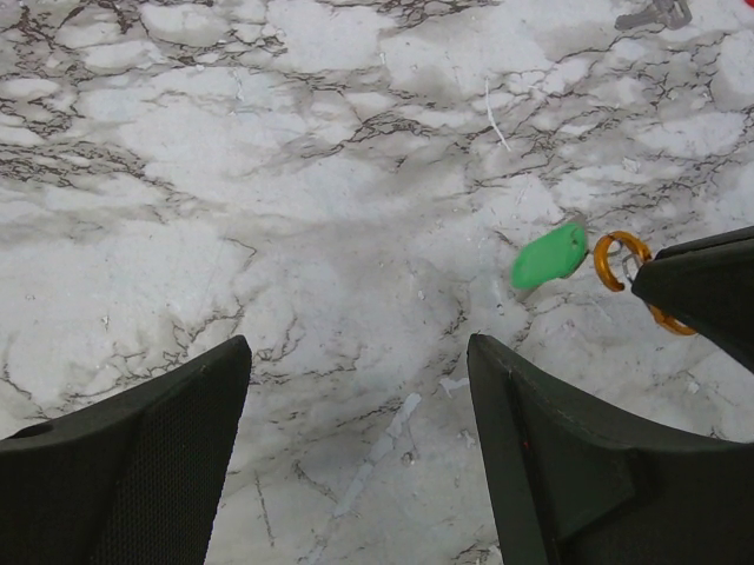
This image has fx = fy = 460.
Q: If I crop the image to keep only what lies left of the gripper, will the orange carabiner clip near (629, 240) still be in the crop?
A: No.
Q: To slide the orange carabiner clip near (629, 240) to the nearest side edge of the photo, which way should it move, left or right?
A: Right.
